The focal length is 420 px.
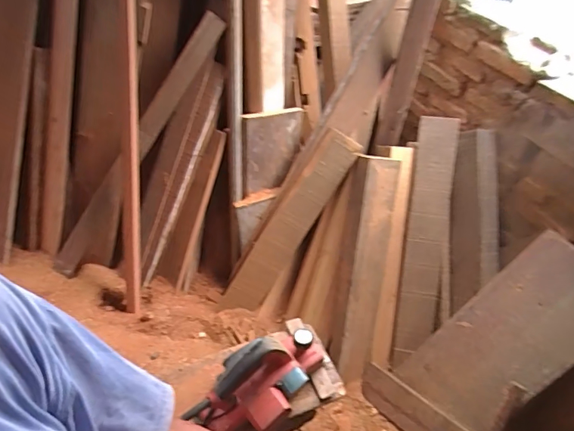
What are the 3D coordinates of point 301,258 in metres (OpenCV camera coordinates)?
(0.046, 0.138, 1.334)

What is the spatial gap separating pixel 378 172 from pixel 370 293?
1.210 feet

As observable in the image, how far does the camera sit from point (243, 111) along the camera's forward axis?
3.888ft

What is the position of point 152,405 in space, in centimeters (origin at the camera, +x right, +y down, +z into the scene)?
(-13.3, 18.8, 41.5)

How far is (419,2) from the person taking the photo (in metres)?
1.098

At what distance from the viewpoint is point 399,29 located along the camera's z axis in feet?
3.883

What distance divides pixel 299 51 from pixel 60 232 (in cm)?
94.7

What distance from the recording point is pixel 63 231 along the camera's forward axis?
1.240m

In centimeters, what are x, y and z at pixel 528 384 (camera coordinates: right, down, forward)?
(62.1, 43.5, 107.1)

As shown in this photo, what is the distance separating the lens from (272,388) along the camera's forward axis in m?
0.780

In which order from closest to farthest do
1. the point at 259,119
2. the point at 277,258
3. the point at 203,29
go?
1. the point at 203,29
2. the point at 259,119
3. the point at 277,258

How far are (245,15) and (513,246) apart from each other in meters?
1.030

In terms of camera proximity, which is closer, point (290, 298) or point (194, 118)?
point (194, 118)

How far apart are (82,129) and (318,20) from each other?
2.695 feet

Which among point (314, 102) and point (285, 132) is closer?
point (285, 132)

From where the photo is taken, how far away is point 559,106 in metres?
1.065

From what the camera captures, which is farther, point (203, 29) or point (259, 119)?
point (259, 119)

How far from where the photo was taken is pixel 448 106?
141.9cm

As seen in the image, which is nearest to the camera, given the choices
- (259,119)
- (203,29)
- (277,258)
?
(203,29)

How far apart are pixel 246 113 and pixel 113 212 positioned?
19.43 inches

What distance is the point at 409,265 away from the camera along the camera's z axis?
135.6 centimetres

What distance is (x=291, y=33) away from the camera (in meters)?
1.248

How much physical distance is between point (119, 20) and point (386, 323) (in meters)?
1.151
